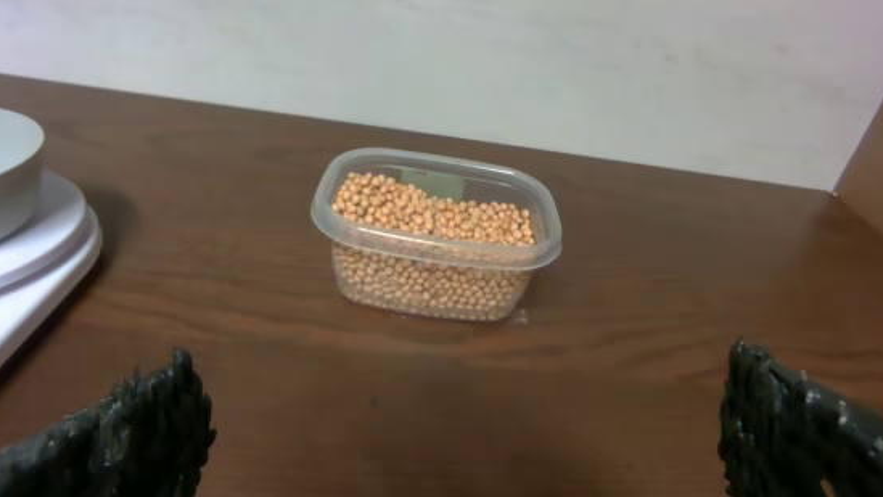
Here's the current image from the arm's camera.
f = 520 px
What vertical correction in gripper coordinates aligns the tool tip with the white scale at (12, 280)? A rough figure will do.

down 7 centimetres

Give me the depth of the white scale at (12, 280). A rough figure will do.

about 28 centimetres

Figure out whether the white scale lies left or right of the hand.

left

